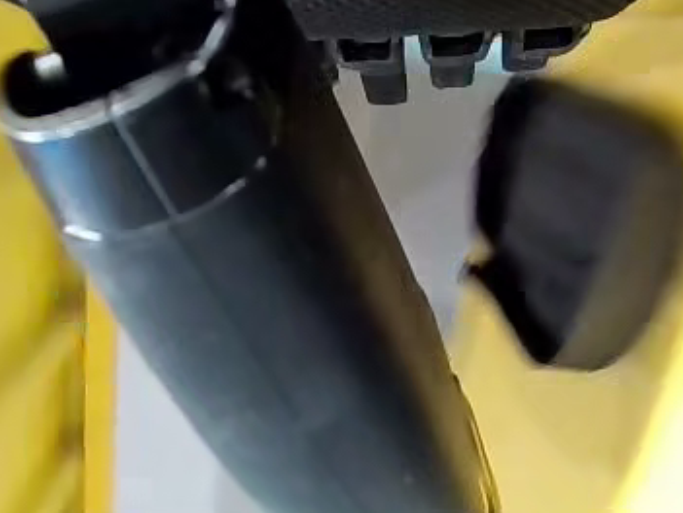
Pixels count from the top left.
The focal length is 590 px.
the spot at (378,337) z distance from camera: 0.065 m
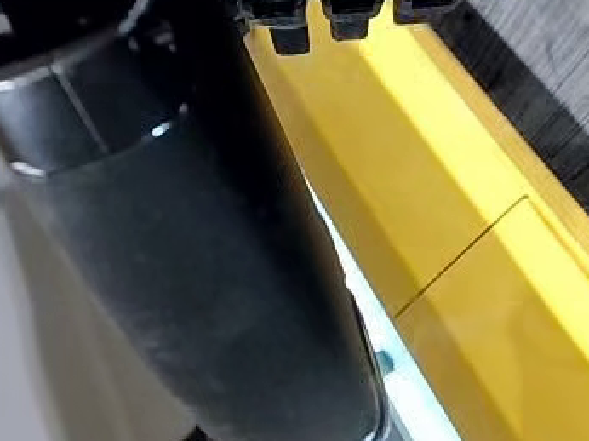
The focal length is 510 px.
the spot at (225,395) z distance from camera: 0.076 m
